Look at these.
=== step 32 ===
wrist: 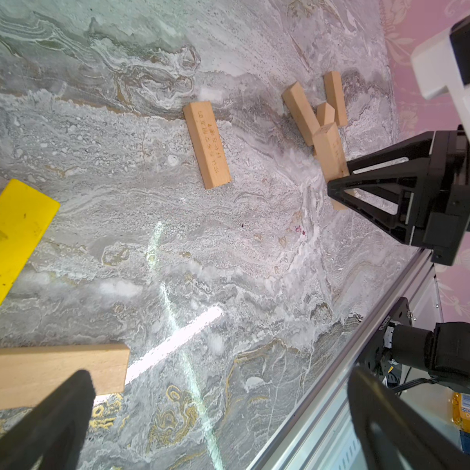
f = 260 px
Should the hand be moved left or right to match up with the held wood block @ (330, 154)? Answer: Right.
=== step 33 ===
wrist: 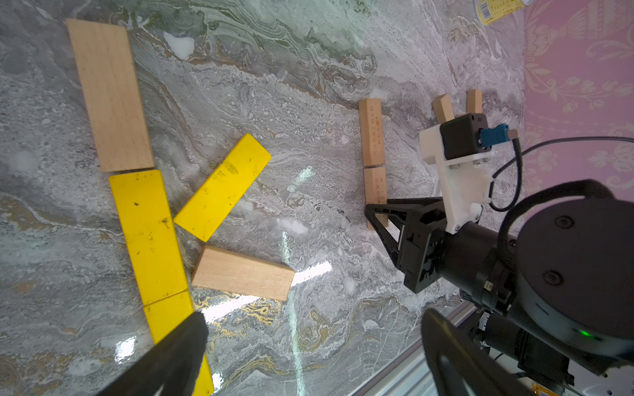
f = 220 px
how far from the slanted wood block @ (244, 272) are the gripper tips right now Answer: 121 millimetres.
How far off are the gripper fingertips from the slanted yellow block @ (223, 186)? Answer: 131 millimetres.
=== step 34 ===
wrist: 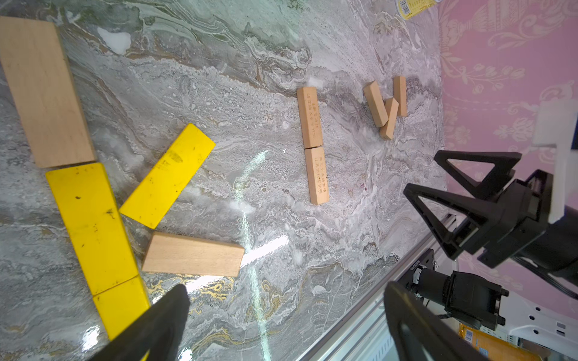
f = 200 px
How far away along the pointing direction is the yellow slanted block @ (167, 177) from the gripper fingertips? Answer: 96 millimetres.
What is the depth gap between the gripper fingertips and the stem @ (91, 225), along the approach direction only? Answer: 56 millimetres.
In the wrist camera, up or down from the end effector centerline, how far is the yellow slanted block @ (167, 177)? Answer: Up 8 millimetres.
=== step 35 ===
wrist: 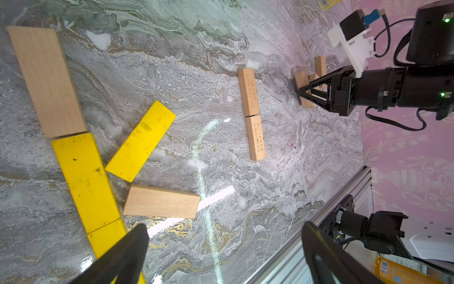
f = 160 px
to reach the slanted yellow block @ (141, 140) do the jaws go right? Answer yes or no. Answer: No.
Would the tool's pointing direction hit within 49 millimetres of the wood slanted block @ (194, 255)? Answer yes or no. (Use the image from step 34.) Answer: No.
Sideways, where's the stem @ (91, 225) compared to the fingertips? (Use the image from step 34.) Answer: Left 144 millimetres.
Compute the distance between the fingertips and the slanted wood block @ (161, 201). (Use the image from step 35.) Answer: 129 millimetres.
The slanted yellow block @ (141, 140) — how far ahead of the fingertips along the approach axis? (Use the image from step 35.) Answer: 100 millimetres.
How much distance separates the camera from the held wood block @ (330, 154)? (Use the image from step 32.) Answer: 241 millimetres.
